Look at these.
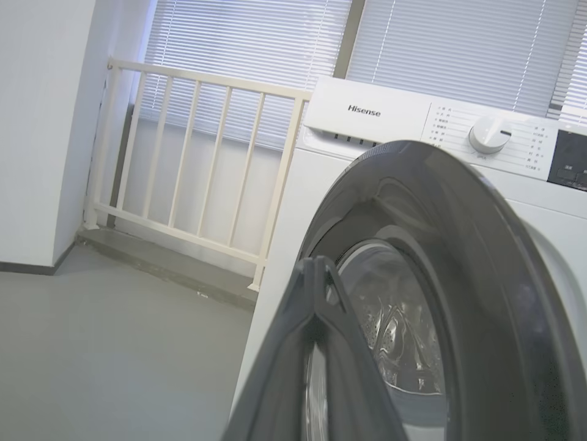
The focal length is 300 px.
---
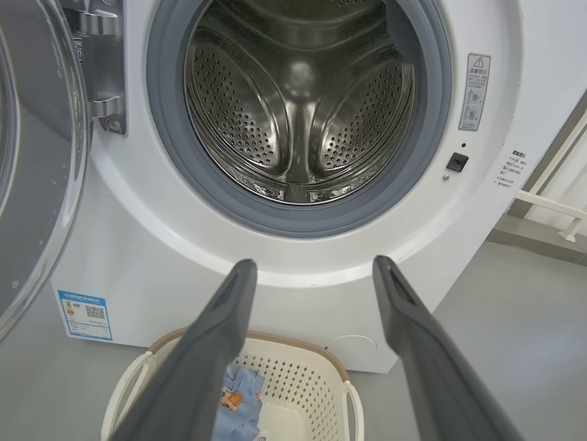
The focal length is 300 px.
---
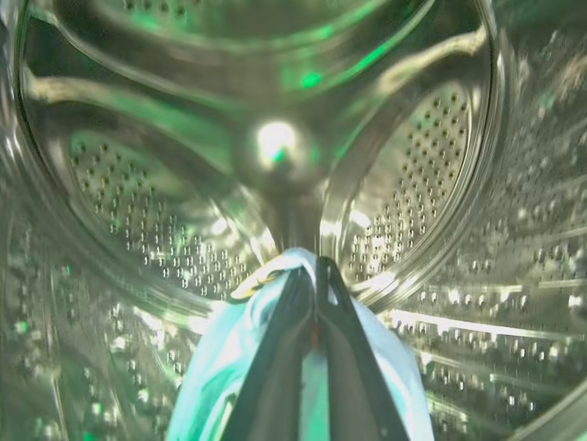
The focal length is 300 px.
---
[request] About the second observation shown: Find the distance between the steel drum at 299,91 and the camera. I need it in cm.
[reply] 59.6 cm
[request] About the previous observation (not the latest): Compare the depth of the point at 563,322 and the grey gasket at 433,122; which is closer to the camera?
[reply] the grey gasket at 433,122
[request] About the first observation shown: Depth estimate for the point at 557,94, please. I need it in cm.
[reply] 111.7 cm
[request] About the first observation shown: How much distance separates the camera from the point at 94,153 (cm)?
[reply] 160.0 cm
